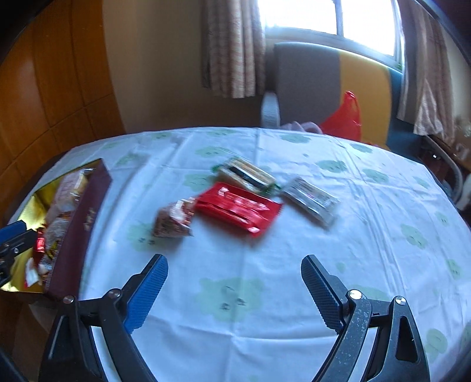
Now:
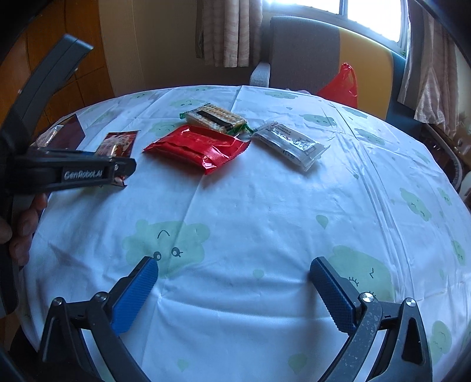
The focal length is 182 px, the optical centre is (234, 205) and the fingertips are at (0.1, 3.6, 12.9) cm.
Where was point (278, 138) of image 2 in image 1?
[302, 196]
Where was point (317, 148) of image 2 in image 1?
[335, 203]
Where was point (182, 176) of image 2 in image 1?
[230, 237]
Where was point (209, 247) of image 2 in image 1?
[265, 296]
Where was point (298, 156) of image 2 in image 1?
[320, 213]
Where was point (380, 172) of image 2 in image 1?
[384, 213]
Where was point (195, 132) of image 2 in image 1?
[233, 193]
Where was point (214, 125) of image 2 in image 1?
[247, 184]
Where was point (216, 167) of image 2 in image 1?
[260, 231]
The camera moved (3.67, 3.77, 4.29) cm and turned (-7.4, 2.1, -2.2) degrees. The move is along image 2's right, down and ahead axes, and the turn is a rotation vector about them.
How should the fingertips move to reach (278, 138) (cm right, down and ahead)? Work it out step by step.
In image 1: (302, 196)
Lens distortion: too large to triangulate
Depth ≈ 19.3 cm
Right of the camera ≈ 5.0 cm
Down from the camera ≈ -7.6 cm
Offset = (right, down, depth) − fingertips = (5.0, -7.6, 19.3) − (0.1, 3.6, 12.9) = (4.9, -11.2, 6.4) cm
Is that point where the fingertips would close? no
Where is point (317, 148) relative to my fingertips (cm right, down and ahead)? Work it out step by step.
In image 1: (335, 203)
Lens distortion: too large to triangulate
Depth ≈ 17.8 cm
Right of the camera ≈ 9.2 cm
Down from the camera ≈ -6.3 cm
Offset = (right, down, depth) − fingertips = (9.2, -6.3, 17.8) − (0.1, 3.6, 12.9) = (9.1, -9.9, 4.9) cm
Is that point where the fingertips would close? no
